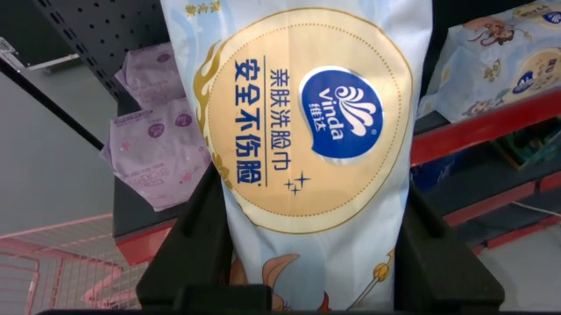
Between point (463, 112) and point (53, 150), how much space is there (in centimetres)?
217.1

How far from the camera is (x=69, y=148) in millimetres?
1789

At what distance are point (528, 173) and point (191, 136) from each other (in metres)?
0.887

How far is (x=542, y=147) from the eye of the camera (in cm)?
69.8

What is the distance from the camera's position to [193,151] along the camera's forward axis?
292 mm

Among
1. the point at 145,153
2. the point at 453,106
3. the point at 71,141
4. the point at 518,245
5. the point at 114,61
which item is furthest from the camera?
the point at 71,141

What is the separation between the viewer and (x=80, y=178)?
64.96 inches

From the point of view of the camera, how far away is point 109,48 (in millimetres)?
470

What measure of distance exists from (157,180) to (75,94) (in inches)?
86.30

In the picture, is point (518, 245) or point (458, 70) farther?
point (518, 245)

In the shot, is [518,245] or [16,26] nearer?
[518,245]

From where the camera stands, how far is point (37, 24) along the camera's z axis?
1893 mm

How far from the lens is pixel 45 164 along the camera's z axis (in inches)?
68.84

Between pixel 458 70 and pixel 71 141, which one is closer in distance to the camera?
pixel 458 70

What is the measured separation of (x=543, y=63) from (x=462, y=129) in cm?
11.2

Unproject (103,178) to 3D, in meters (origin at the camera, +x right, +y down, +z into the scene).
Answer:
(-0.982, 0.088, 1.626)

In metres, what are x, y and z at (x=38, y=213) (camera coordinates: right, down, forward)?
(-1.293, 0.277, 1.559)

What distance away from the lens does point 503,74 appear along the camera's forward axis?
1.113 ft

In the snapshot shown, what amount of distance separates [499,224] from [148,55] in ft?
4.110

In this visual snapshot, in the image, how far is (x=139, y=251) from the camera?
0.361 metres

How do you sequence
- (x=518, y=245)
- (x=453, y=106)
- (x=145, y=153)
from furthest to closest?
(x=518, y=245), (x=453, y=106), (x=145, y=153)

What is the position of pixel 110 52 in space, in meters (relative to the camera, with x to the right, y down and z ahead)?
(-0.276, -0.181, 0.475)

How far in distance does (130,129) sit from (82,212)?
59.67 inches
